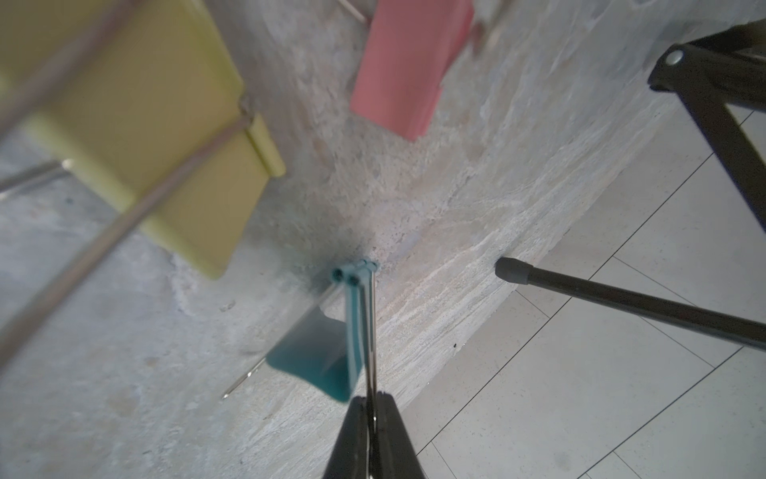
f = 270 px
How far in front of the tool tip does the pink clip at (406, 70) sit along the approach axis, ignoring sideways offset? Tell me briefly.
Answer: About 11 mm, forward only.
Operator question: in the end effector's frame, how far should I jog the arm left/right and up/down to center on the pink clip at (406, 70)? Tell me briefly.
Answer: The gripper should go 7 mm right and 96 mm up.
